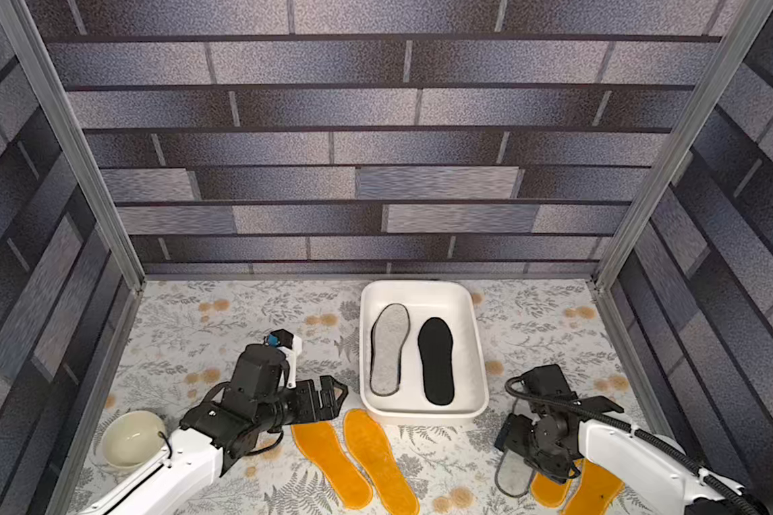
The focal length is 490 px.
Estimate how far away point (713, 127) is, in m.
0.905
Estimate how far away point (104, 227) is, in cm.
111.3
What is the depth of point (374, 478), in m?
0.906
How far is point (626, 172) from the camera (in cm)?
104.9
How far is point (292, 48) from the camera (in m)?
0.864
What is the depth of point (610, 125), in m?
0.973
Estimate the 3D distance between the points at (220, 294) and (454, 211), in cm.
59.5
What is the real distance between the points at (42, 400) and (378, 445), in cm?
62.7
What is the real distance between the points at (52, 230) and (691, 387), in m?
1.272
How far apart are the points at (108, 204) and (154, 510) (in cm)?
81.5
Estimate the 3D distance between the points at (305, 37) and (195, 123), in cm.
27.5
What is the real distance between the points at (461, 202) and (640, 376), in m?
0.565
